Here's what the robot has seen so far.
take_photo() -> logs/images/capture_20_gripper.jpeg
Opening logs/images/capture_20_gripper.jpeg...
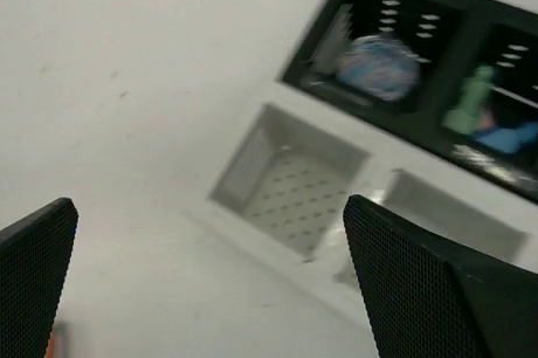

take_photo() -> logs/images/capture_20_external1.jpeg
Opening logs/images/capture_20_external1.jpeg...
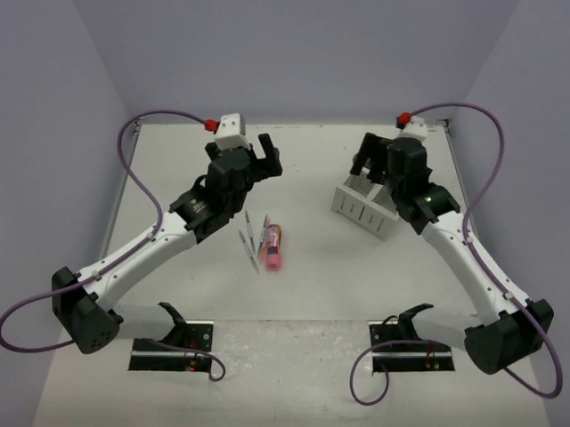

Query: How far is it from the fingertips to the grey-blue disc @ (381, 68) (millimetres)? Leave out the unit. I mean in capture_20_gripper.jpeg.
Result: 238
